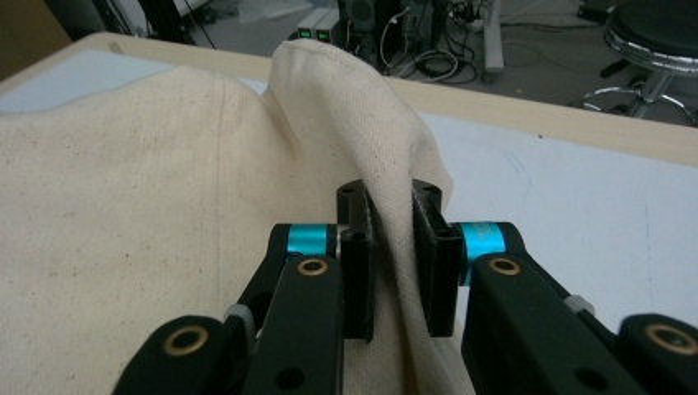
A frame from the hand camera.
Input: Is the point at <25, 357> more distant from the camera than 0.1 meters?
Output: Yes
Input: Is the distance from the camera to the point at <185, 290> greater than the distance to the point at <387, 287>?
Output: Yes
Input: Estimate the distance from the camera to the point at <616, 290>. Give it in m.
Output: Roughly 0.198 meters
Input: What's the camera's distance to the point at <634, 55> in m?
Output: Roughly 0.794 meters
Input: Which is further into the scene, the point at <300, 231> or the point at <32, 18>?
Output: The point at <32, 18>
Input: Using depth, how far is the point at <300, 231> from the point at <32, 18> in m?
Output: Roughly 1.942 meters
